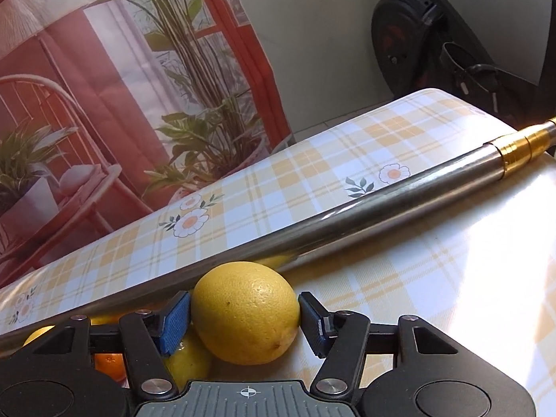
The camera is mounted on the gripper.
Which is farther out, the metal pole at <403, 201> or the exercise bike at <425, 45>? The exercise bike
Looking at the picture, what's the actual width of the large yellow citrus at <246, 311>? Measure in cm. 4.8 cm
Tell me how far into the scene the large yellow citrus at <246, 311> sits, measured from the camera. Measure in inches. 4.7 in
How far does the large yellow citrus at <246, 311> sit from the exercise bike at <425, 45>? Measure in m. 0.929 m
